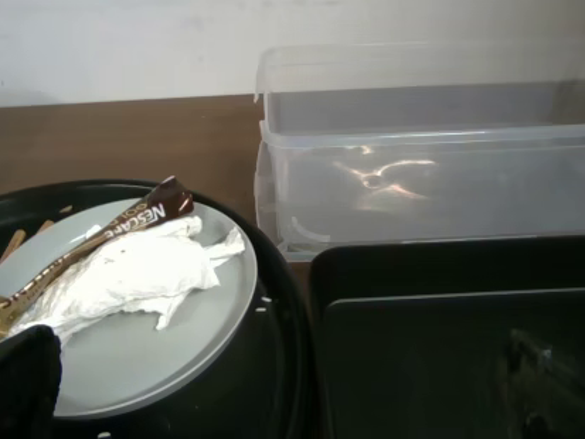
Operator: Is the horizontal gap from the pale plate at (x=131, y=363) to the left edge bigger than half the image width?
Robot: no
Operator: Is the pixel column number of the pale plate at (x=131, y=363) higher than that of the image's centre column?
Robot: no
